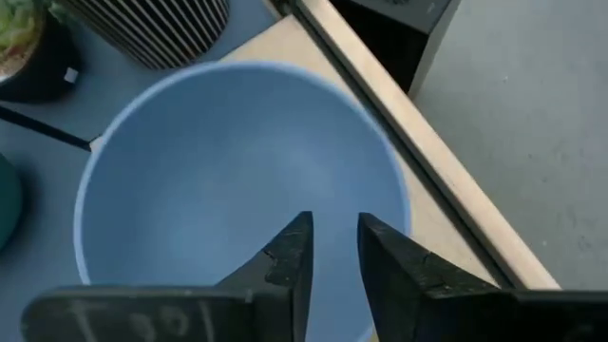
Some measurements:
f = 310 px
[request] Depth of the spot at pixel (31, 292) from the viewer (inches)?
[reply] The camera is 10.7 in from the spot at pixel (31, 292).
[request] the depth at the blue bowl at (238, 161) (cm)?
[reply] Roughly 22.0 cm from the viewpoint.
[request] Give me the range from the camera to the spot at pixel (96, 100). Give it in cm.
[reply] I'd say 31.7 cm.
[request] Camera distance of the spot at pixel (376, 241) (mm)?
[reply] Roughly 82 mm from the viewpoint.
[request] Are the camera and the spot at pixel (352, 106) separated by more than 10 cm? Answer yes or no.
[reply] Yes
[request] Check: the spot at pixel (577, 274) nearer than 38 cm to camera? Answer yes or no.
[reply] No
